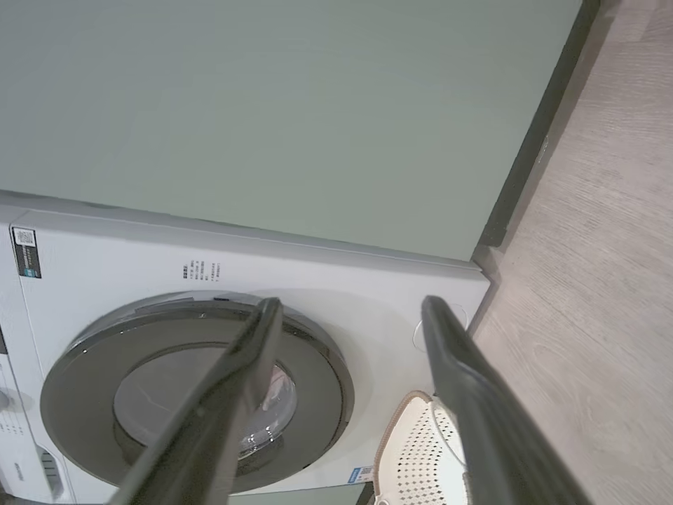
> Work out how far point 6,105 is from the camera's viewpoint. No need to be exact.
0.38m
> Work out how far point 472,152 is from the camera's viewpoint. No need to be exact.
0.52m
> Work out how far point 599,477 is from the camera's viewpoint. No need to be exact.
0.41m
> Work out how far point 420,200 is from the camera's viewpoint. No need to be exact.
0.53m
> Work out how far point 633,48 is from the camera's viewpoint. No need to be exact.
0.48m
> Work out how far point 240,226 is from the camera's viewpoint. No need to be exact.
0.49m
